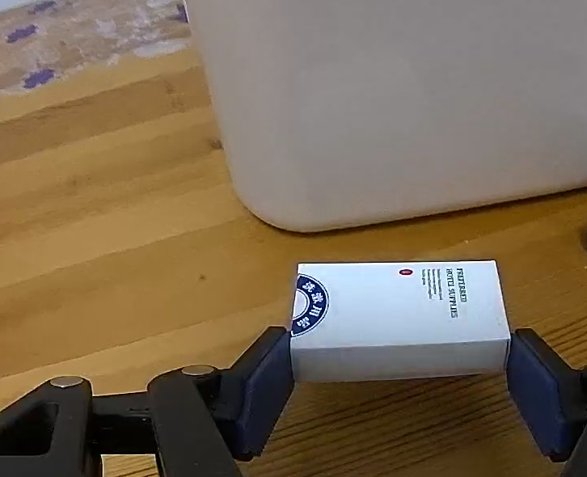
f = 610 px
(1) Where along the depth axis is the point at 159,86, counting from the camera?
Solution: It's roughly 34.4 centimetres from the lens.
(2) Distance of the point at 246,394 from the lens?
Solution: 11.1 centimetres, roughly.
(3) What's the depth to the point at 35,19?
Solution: 46.4 centimetres from the camera.
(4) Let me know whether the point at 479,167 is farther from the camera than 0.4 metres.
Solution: no
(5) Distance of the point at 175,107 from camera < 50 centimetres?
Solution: yes
